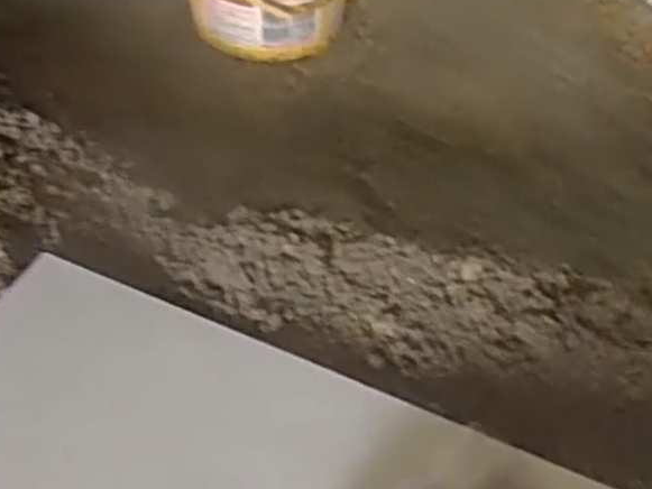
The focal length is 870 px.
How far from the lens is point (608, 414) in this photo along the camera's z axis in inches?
26.93

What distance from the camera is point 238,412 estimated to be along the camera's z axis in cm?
63.3

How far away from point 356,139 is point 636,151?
350 millimetres

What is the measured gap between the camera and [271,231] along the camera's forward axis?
770 millimetres

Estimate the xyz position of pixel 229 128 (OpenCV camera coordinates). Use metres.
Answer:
(-0.118, -0.142, 1.066)

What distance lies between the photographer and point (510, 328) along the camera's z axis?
722 millimetres

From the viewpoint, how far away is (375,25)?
121.3 cm

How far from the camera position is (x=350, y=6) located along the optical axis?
4.109 ft

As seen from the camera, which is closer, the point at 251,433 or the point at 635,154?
the point at 251,433

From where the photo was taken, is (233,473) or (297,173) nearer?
(233,473)

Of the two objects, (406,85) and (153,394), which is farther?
(406,85)

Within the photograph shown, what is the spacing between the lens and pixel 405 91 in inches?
44.48

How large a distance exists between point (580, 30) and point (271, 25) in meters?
0.454

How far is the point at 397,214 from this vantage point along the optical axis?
98.1cm

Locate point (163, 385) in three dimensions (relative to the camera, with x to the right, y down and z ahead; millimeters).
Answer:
(-119, 104, 637)

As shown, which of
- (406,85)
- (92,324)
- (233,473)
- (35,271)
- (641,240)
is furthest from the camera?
(406,85)

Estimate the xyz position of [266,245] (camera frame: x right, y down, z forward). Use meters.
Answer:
(-0.052, 0.001, 0.763)

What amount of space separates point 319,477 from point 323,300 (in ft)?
0.612

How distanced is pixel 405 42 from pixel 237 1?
240 millimetres

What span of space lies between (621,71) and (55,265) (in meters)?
0.813

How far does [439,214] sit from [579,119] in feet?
0.879

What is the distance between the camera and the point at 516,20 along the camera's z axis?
4.055 ft

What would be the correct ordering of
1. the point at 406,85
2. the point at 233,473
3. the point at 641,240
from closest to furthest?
the point at 233,473, the point at 641,240, the point at 406,85
